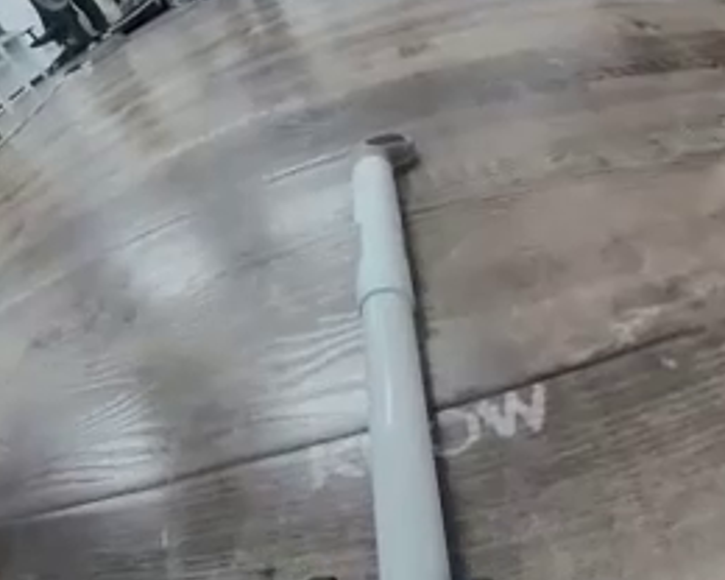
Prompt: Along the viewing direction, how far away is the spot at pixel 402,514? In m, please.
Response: Approx. 0.101 metres.

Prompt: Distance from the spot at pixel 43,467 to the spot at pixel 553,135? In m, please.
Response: Approx. 0.326 metres.

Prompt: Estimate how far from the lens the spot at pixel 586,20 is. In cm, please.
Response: Approx. 36.0 centimetres.

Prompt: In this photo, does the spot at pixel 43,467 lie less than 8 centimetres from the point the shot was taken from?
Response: No.

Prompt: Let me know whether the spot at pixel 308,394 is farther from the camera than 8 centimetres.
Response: Yes.

